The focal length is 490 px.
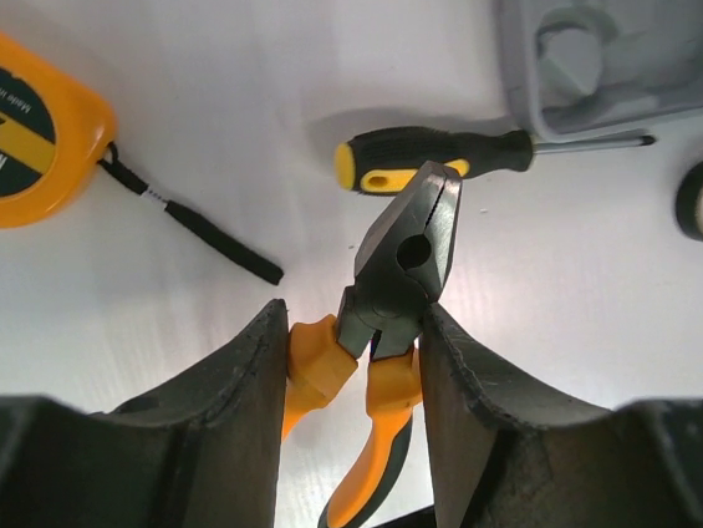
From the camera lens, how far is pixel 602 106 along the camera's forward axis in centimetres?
19.8

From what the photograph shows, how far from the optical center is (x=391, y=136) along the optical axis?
0.176 m

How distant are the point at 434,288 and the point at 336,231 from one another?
0.266 ft

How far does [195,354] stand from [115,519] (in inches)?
6.88

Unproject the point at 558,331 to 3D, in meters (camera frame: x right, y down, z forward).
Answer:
(0.103, 0.034, 0.238)

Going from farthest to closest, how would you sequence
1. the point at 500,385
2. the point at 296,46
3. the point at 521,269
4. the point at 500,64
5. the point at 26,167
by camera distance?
the point at 521,269, the point at 500,64, the point at 296,46, the point at 26,167, the point at 500,385

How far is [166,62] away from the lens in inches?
6.70

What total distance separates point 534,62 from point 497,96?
21 mm

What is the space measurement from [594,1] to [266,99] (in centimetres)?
13.7

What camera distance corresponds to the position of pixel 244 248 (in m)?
0.190

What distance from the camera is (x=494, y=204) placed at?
0.214 meters

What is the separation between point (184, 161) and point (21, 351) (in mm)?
93

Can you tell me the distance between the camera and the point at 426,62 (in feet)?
0.631

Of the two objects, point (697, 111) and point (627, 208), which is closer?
point (697, 111)

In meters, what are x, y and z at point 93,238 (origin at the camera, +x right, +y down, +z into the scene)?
(-0.094, -0.009, 0.178)

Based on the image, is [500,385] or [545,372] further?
[545,372]

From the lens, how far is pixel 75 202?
0.569ft

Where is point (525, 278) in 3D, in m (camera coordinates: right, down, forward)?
(0.082, 0.007, 0.227)

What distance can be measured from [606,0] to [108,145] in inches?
7.76

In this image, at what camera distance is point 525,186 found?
21.6 centimetres

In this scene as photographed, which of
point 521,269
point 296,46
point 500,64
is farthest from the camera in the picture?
point 521,269

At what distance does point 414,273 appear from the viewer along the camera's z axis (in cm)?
12.3

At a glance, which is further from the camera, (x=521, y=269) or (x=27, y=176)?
(x=521, y=269)
